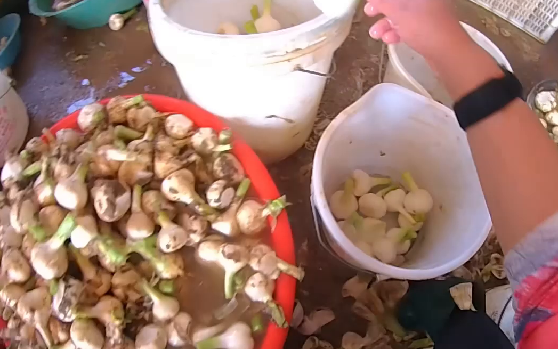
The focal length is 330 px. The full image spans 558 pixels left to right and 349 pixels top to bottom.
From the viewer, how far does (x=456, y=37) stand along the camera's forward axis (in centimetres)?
22.1

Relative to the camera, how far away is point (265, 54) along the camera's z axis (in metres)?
0.380

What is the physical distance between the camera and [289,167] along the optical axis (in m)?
0.725

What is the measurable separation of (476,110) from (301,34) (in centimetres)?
23.7

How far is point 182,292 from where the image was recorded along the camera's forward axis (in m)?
0.440

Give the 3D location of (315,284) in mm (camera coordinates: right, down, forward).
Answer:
(69, 222, 635)

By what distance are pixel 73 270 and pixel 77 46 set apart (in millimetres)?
807

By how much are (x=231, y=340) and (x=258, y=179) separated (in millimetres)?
240

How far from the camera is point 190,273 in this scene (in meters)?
0.456

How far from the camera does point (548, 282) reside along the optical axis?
16.7 centimetres

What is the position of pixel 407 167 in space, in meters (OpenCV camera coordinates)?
(0.256, -0.015, 0.625)

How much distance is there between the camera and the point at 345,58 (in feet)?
2.757

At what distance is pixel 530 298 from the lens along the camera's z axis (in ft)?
0.585

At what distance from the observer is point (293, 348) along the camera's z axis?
56.0 centimetres

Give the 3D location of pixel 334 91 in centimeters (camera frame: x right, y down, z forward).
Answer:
(13.8, -21.1, 81.3)
